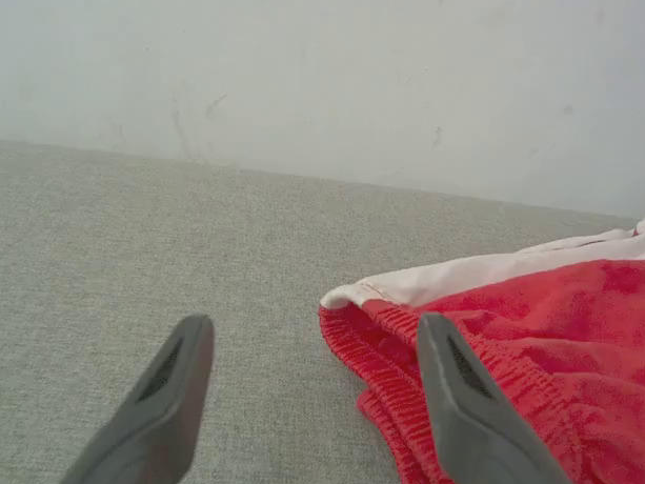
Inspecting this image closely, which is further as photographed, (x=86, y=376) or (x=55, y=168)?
(x=55, y=168)

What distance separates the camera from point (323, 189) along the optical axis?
392 mm

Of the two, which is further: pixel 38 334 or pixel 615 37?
pixel 615 37

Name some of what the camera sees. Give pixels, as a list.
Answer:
- gathered waistband [400,396]

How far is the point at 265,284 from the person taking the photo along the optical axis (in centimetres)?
26.6

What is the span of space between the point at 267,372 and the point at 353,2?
1.310ft

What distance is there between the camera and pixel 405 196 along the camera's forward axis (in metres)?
0.41

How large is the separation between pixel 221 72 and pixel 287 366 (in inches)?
15.32

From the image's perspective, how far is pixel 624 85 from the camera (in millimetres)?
531

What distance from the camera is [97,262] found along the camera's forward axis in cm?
26.8

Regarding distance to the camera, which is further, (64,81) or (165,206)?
(64,81)

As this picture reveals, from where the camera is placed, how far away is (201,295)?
0.25m

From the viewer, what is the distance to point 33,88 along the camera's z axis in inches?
20.90

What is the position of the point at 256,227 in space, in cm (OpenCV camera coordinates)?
(-4.1, -0.8, 32.3)

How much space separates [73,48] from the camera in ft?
1.68

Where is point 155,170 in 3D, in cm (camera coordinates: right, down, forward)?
(-12.1, -5.1, 38.1)

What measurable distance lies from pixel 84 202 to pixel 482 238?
0.862 feet

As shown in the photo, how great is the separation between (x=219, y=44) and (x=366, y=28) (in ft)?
0.46
